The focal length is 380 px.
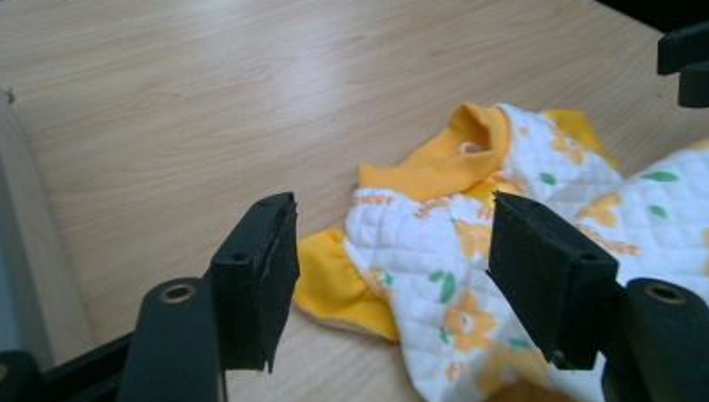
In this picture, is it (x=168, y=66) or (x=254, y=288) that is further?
(x=168, y=66)

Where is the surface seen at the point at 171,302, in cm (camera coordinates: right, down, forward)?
(-3.1, 1.7, 6.4)

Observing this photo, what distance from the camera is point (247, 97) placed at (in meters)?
0.279

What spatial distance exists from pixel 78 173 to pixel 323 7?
26.6 centimetres

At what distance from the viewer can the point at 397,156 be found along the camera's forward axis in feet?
0.850

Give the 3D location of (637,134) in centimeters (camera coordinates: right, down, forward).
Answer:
(22.7, -5.3, 30.4)

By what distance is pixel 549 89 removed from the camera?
0.330 m

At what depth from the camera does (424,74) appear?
12.71 inches

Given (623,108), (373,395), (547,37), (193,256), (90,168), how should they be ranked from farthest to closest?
(547,37) > (623,108) > (90,168) > (193,256) > (373,395)

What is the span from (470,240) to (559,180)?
0.246 ft

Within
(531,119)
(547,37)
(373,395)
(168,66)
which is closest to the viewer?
(373,395)

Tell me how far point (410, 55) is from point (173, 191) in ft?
0.753

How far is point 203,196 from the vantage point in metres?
0.221

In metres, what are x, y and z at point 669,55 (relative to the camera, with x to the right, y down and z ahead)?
(0.192, -0.089, 0.232)

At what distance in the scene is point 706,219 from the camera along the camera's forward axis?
170 millimetres

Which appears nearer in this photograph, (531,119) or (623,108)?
(531,119)

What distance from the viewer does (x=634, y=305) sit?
0.061m

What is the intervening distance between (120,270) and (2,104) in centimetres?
10.8

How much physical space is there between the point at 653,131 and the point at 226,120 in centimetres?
33.5

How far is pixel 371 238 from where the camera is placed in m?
0.194

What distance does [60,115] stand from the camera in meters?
0.248

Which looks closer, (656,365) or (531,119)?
(656,365)

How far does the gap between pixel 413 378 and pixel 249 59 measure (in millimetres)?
264
